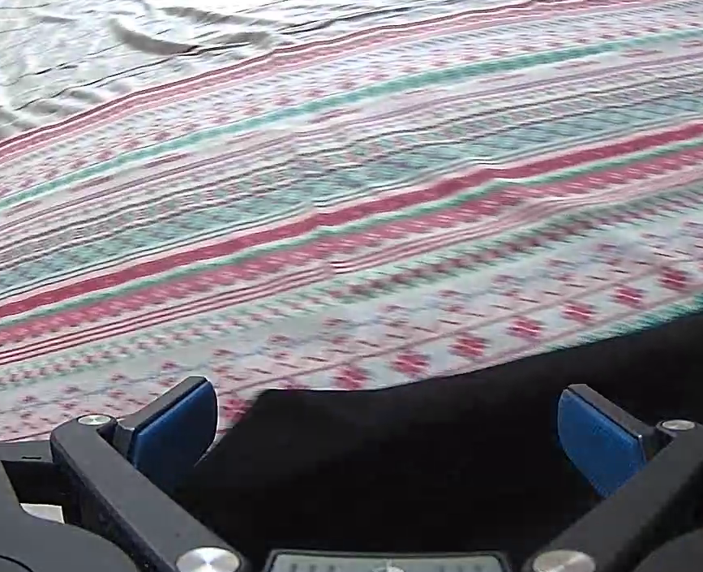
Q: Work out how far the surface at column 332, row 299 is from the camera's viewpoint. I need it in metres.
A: 0.314
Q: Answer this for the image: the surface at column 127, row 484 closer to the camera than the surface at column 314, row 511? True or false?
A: true
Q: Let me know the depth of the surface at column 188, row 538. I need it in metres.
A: 0.068
